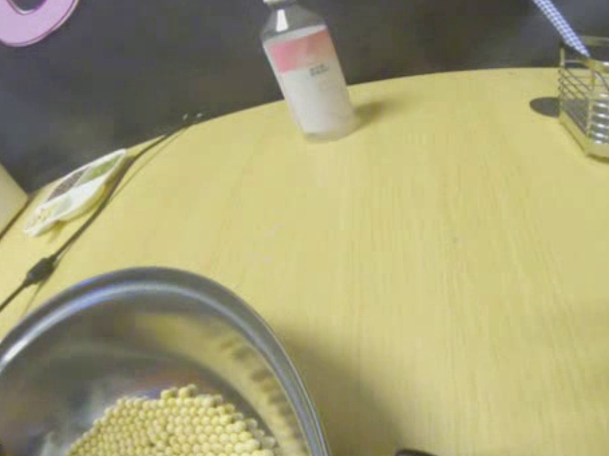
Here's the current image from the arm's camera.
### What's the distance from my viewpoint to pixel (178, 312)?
Its depth is about 20.4 centimetres.

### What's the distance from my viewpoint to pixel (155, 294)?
Its depth is about 20.6 centimetres.

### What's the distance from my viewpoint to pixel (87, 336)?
Its depth is about 23.2 centimetres.

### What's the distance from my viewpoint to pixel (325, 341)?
Its depth is about 23.7 centimetres.

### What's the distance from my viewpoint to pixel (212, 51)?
Its depth is about 57.7 centimetres.

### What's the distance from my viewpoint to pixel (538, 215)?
Its depth is about 25.8 centimetres.

